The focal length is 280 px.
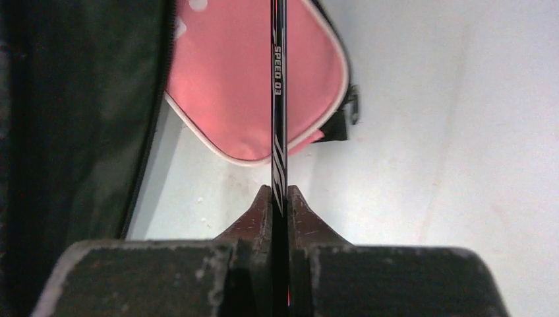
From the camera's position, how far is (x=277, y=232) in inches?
4.10

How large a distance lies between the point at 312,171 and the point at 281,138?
84mm

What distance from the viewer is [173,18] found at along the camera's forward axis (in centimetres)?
18.8

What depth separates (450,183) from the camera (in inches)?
7.08

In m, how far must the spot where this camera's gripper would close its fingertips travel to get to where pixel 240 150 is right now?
0.05

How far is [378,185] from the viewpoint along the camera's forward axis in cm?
18.3

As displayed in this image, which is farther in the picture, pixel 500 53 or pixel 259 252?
pixel 500 53

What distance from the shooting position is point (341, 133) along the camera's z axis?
0.18 m

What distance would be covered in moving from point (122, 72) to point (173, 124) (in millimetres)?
47

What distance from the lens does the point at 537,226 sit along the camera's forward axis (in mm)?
176

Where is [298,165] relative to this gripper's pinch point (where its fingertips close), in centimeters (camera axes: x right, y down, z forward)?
(1.2, -1.4, 3.6)

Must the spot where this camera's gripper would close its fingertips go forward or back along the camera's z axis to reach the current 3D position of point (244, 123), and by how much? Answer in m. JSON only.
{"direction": "forward", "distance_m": 0.039}

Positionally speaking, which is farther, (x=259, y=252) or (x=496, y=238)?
(x=496, y=238)

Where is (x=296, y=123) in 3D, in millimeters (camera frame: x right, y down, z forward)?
(9, -23, 183)

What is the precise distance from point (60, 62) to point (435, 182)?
260 millimetres

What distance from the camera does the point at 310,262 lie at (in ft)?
0.13

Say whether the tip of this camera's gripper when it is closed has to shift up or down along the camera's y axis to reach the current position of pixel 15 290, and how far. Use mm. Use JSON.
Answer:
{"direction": "down", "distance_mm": 69}

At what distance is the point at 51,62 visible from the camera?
7.46 inches

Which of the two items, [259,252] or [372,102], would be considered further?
[372,102]

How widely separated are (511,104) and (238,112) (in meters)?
0.18

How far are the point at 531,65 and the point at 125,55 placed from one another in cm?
26.4

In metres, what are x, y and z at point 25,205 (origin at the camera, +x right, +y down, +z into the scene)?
(-0.172, 0.031, 0.188)

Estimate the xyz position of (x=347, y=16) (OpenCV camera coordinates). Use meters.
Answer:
(0.043, -0.094, 0.187)

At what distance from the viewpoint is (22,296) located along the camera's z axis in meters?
0.19

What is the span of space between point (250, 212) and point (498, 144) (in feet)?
0.55
